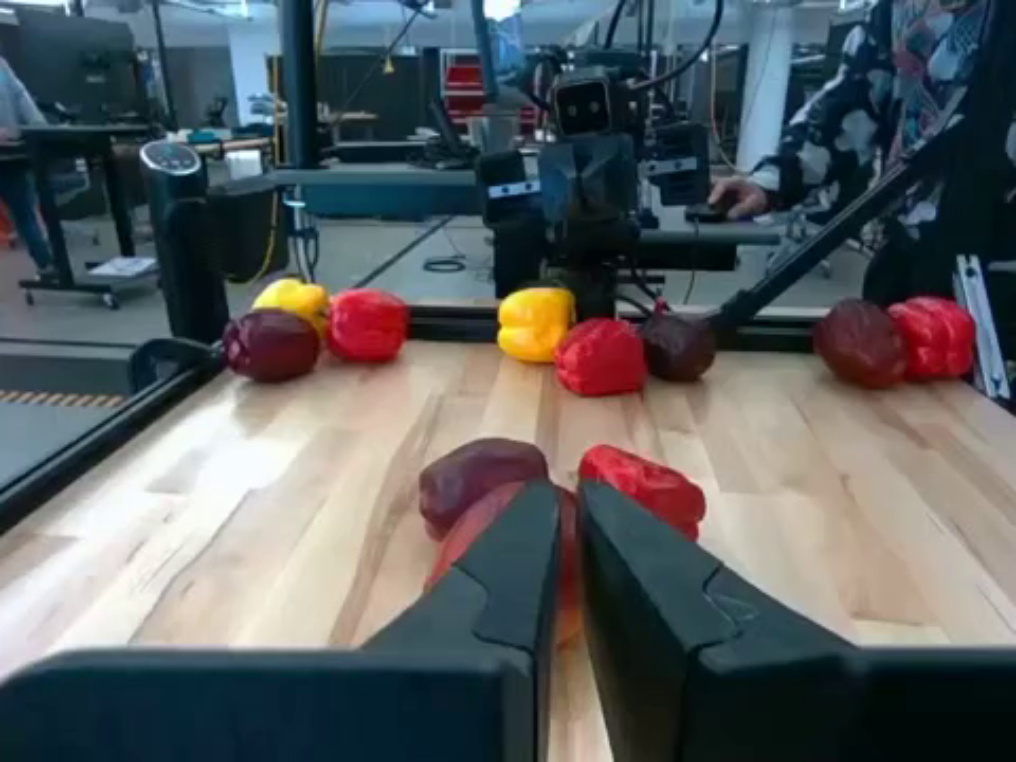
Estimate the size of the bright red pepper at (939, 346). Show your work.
Actual size ≈ 7.9 cm
Edges: (926, 297), (948, 377)
Size in pixels = √((948 - 926)² + (377 - 297)²) = 83 px
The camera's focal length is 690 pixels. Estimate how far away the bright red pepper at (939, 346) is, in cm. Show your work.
Depth = focal length × actual size / size in pixels = 690 × 7.9 / 83 = 65.7 cm
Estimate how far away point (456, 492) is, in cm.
38.2
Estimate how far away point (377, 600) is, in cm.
36.4
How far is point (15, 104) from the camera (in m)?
3.110
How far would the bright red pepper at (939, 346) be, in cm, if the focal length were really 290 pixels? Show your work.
Depth = focal length × actual size / size in pixels = 290 × 7.9 / 83 = 27.6 cm
